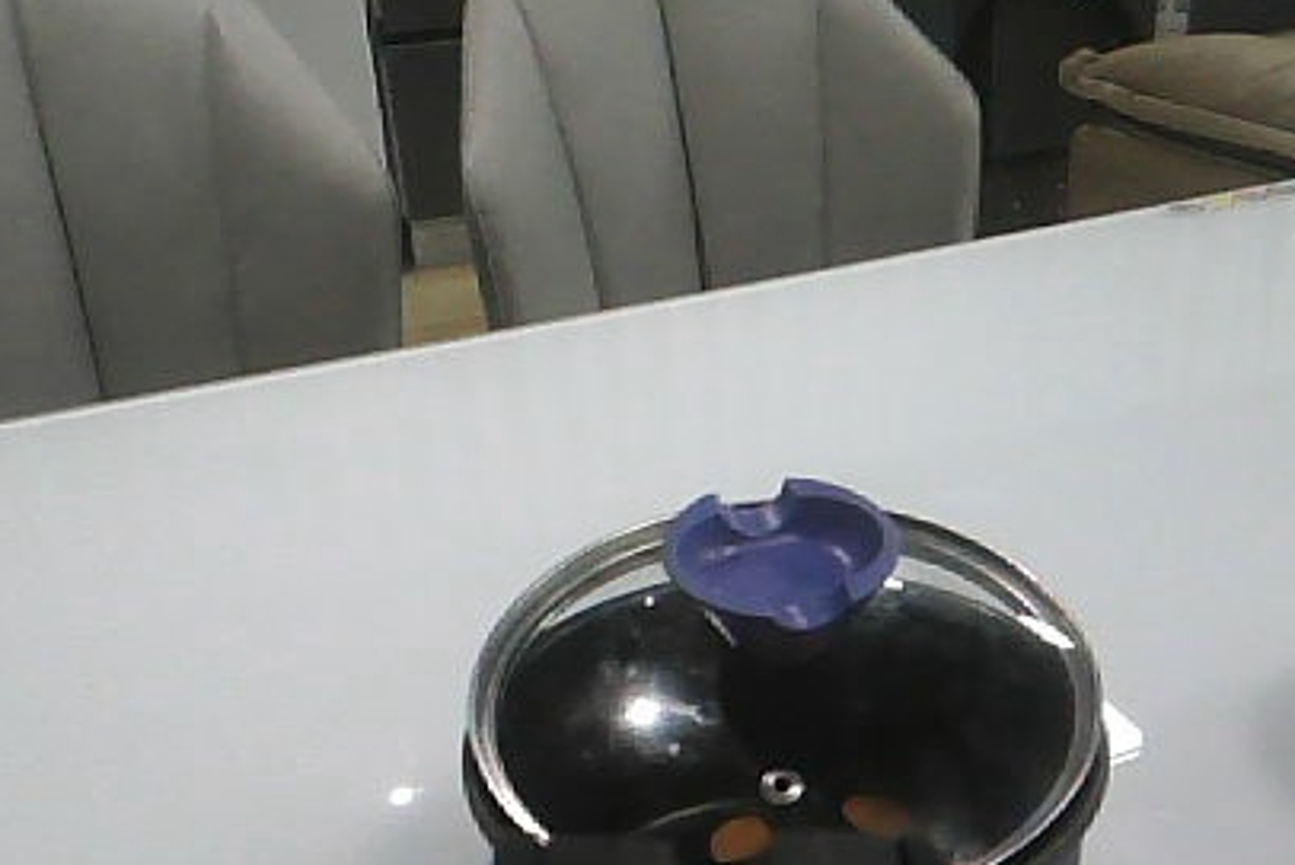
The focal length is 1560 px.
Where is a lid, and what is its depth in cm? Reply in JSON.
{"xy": [942, 665], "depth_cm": 42.6}
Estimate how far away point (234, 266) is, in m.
1.290
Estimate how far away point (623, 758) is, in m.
0.412
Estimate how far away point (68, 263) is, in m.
1.282
